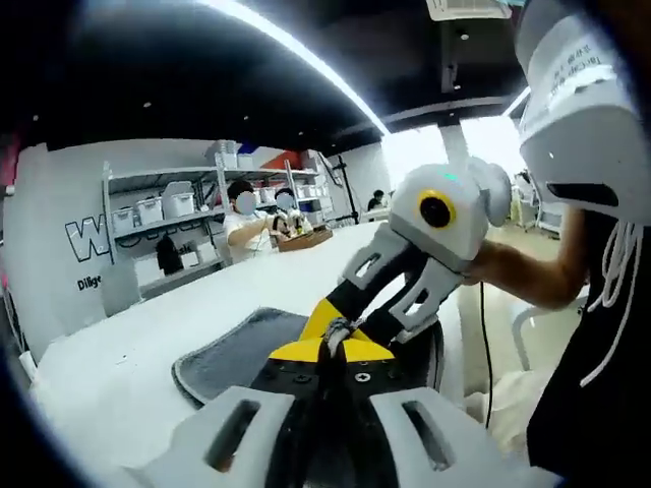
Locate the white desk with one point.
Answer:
(132,366)

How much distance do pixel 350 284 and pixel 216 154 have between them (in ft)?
9.556

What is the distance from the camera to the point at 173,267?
2002mm

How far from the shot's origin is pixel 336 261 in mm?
804

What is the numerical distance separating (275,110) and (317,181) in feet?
7.547

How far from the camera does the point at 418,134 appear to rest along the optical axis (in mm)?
4896

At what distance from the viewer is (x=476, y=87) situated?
9.444 feet

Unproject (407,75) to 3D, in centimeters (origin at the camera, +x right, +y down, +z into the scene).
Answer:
(135.2, -289.9, 268.4)

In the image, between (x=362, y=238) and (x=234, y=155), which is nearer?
(x=362, y=238)

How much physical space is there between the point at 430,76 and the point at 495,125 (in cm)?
289.5

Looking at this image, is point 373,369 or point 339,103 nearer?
point 373,369

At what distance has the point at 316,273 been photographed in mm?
695

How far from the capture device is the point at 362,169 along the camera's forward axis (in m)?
5.568

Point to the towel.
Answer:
(238,351)

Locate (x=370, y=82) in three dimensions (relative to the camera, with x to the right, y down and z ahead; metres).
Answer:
(0.712, -2.743, 2.867)

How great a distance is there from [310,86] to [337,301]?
3.460 m

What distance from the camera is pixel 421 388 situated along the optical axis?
56 millimetres

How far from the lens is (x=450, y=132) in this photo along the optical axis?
4504 mm

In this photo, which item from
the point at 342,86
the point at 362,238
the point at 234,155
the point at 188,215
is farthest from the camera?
the point at 234,155
